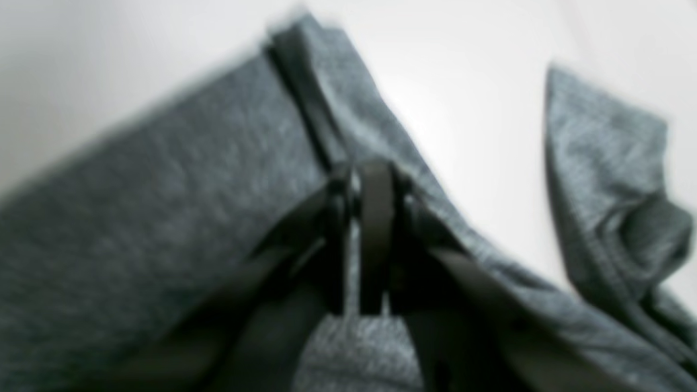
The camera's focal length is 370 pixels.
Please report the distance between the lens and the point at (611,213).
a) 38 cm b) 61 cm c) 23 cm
c) 23 cm
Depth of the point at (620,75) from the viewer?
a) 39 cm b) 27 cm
b) 27 cm
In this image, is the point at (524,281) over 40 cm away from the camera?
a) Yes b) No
b) No
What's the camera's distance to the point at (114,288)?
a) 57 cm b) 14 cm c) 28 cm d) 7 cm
b) 14 cm
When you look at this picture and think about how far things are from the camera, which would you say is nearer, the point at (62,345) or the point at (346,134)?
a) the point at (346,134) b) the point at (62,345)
b) the point at (62,345)
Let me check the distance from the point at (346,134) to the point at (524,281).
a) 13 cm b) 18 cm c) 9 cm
a) 13 cm
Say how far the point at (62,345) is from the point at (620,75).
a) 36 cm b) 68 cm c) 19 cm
a) 36 cm
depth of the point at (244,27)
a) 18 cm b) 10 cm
a) 18 cm
